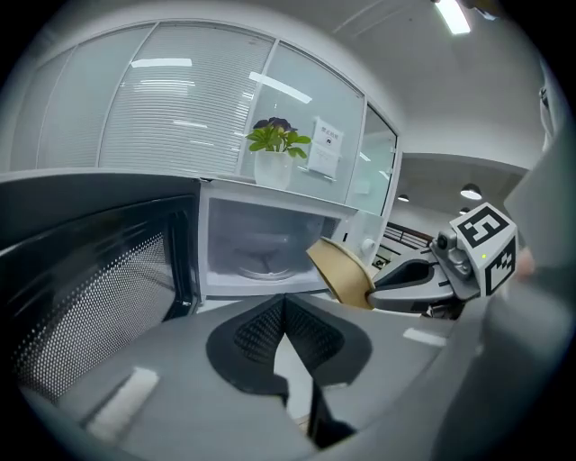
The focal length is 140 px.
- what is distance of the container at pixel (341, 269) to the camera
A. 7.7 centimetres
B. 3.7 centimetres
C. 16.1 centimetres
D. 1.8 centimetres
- C. 16.1 centimetres
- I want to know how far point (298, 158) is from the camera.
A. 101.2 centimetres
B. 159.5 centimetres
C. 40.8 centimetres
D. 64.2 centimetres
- A. 101.2 centimetres
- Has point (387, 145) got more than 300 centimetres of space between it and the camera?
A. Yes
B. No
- B. No
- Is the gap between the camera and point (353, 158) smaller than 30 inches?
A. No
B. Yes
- A. No
